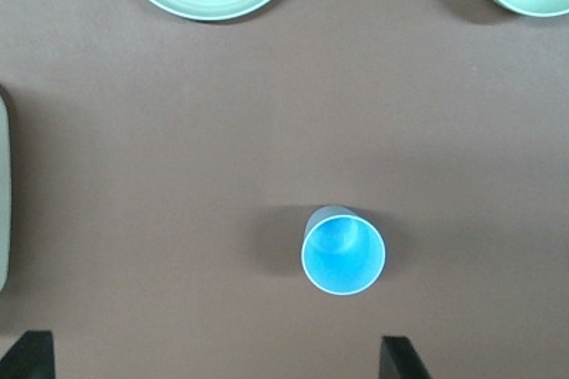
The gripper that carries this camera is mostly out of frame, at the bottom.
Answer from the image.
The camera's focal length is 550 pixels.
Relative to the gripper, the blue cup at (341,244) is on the right.
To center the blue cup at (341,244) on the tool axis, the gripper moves 10.3 cm right and 6.6 cm down.
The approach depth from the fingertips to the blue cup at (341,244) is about 41.4 cm.
